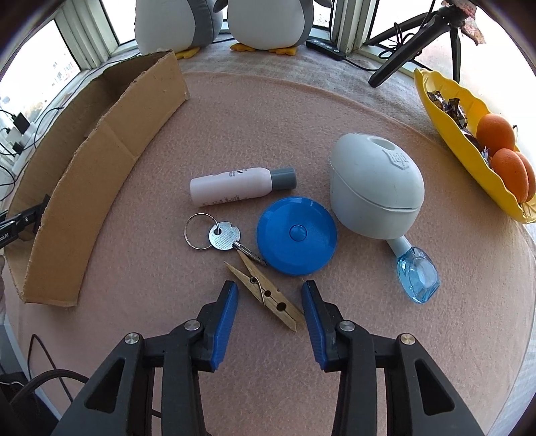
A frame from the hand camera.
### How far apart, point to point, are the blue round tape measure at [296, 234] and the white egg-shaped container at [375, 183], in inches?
2.2 in

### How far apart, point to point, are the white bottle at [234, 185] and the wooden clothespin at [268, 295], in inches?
2.8 in

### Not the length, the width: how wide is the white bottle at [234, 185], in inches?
0.8 in

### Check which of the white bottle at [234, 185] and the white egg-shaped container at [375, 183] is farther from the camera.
the white bottle

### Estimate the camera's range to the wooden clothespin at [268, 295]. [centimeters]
12.1 cm

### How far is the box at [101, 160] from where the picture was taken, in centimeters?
11.2 cm

